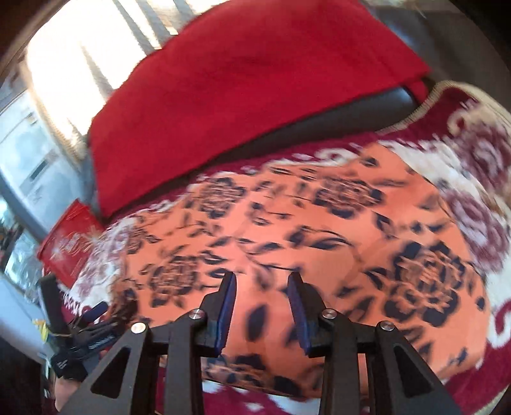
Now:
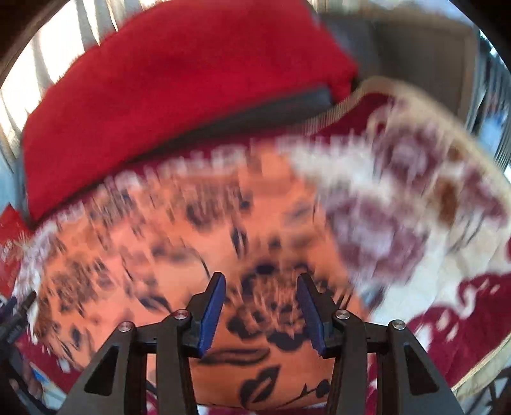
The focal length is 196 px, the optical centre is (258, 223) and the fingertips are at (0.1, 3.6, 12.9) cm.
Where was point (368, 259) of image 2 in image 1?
[474, 246]
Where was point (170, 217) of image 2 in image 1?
[298, 205]
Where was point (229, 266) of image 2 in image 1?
[377, 249]
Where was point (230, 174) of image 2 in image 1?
[344, 166]
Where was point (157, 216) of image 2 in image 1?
[280, 204]
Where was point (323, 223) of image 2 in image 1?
[450, 211]
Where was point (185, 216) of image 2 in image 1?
[317, 204]
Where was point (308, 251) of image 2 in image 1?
[442, 236]
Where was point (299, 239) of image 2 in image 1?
[434, 225]
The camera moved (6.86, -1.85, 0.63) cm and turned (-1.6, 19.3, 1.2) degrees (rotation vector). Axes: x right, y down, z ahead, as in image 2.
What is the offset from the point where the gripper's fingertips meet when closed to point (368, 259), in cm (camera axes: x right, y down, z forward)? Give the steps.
In image 1: (474, 246)
Lens distortion: too large to triangulate
Estimated depth ≈ 16.5 cm
Right of the camera ≈ 10.6 cm
Down from the camera ≈ 3.4 cm
From the fingertips = (right, down, depth) - fingertips = (10.6, 3.4, 16.5) - (0.1, 3.6, 12.9) = (10.5, -0.2, 3.6) cm
Between the fingers? no
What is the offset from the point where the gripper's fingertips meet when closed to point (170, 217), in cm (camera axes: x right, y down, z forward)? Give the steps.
In image 1: (298, 205)
Lens distortion: too large to triangulate
Estimated depth ≈ 20.1 cm
Right of the camera ≈ -9.7 cm
Down from the camera ≈ -0.7 cm
From the fingertips = (right, down, depth) - fingertips = (-9.7, -0.7, 20.1) - (0.1, 3.6, 12.9) = (-9.8, -4.3, 7.2) cm
Between the fingers? no
